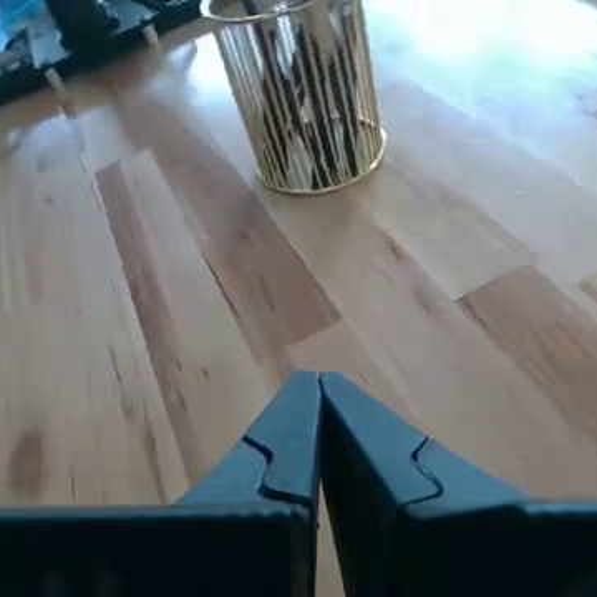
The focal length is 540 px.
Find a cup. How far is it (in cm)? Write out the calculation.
Location: (299, 92)
Edge pixels: (235, 101), (372, 77)
Apparent size = √((372 - 235)² + (101 - 77)²) = 139 px
Actual size ≈ 7.3 cm
Depth = focal length × actual size / apparent size = 540 × 7.3 / 139 = 28.4 cm
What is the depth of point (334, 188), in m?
0.30
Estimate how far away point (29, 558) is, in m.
0.04
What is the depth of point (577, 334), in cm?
20.3
